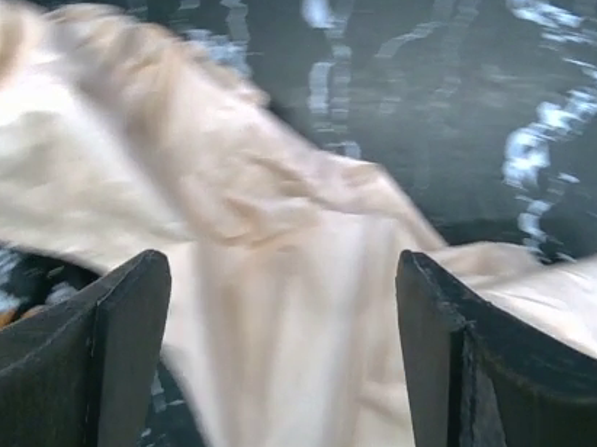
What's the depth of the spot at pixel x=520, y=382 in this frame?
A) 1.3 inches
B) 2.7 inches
B
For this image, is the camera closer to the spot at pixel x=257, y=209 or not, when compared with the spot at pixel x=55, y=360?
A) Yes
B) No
B
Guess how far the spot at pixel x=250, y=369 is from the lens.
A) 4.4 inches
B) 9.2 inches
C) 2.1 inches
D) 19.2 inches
B
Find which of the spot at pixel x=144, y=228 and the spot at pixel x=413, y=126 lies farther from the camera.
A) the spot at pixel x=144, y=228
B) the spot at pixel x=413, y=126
B
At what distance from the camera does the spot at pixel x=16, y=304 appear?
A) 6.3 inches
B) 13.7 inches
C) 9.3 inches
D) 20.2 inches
B
